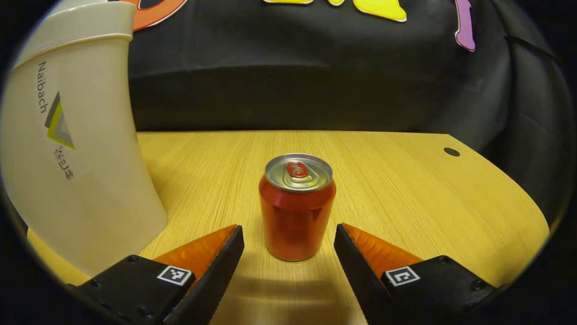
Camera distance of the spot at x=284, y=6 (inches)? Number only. 10.7
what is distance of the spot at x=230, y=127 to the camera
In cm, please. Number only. 46.4
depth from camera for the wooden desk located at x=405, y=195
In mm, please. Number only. 264
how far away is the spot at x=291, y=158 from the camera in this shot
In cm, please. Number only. 15.9
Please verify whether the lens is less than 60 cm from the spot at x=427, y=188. yes
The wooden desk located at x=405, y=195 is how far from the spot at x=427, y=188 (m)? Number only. 0.058
